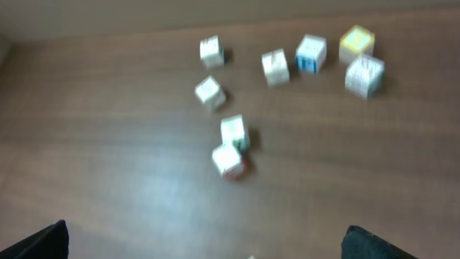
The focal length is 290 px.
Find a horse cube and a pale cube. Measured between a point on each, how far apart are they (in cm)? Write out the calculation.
Horse cube: pixel (212, 57), depth ≈ 44.4 cm
Pale cube: pixel (275, 65), depth ≈ 38.6 cm
Offset across the image ≈ 8.7 cm
Depth offset = 44.4 - 38.6 = 5.8 cm
Total distance = √(offset across the image² + depth offset²) = √(8.7² + 5.8²) = 10.5 cm
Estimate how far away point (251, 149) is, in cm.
37.7
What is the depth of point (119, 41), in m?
0.586
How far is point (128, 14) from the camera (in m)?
0.541
